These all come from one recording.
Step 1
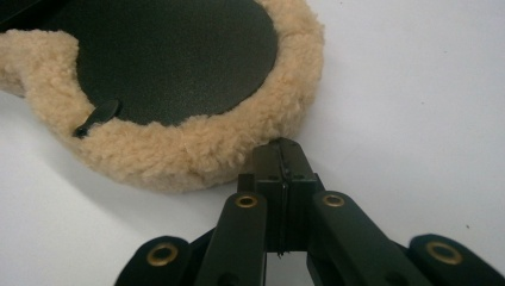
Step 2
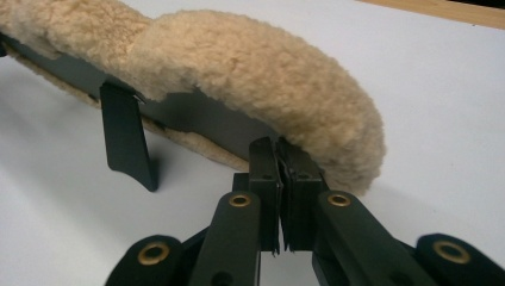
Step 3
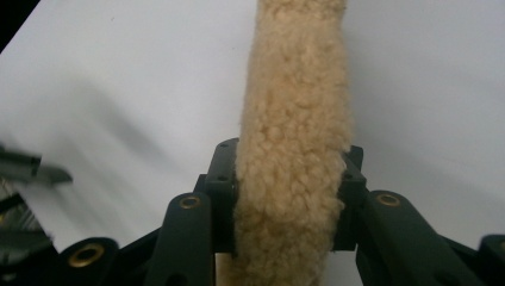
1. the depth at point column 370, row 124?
177 mm.
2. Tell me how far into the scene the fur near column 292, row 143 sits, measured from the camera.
75 mm.
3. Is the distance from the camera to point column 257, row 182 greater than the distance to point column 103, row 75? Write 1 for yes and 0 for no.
0
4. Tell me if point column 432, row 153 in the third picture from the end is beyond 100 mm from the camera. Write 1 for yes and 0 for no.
1
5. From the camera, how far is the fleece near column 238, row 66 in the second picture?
78 mm.
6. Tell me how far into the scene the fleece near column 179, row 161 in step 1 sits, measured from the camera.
85 mm.
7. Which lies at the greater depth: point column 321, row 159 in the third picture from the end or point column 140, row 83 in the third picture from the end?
Point column 321, row 159 in the third picture from the end.
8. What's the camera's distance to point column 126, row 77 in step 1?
99 mm.
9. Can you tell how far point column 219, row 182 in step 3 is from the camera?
76 mm.
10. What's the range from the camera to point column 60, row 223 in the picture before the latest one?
180 mm.
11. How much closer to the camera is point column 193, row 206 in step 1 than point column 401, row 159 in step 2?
81 mm.
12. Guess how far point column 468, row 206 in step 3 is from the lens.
150 mm.
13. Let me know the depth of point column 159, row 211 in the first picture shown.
109 mm.
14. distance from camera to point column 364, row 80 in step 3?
185 mm.
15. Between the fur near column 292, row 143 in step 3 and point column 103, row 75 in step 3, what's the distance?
275 mm.
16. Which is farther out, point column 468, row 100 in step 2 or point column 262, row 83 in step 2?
Point column 468, row 100 in step 2.
